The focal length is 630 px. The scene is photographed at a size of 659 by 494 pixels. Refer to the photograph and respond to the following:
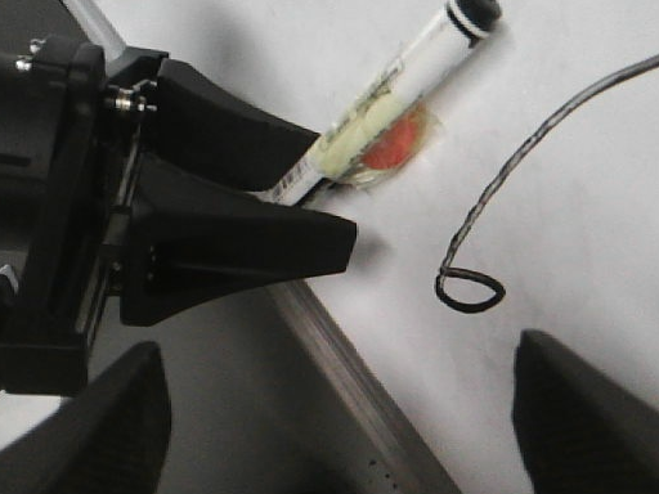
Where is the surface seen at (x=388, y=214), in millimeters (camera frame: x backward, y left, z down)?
(-234, -22, -12)

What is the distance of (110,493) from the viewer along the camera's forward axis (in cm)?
9.1

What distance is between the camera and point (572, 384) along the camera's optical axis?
0.092 meters

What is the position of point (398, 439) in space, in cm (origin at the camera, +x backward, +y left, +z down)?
(-23.3, -2.5, 7.0)

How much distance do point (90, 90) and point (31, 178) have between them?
0.027 meters

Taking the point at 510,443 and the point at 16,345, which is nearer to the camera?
the point at 16,345

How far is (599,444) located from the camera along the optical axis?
8.5 cm

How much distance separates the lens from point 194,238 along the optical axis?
0.188 metres

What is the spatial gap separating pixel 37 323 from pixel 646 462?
0.125 m

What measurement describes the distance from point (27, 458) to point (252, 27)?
24.0 cm

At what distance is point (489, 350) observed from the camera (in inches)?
8.22

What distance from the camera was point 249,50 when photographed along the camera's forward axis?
0.286 m

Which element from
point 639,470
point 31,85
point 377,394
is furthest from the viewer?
point 377,394

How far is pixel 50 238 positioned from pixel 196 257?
4.9 cm

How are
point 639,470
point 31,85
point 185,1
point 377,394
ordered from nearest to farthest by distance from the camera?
point 639,470
point 31,85
point 377,394
point 185,1

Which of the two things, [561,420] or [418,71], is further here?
[418,71]

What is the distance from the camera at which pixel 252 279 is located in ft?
0.656

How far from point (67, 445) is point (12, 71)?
123mm

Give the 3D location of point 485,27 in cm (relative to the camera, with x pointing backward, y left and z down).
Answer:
(-18.7, -4.7, -6.6)

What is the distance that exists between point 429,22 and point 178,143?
98 millimetres

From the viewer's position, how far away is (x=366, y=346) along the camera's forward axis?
24.7cm

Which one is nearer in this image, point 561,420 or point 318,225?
point 561,420

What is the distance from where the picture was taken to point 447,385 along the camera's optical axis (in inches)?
8.75
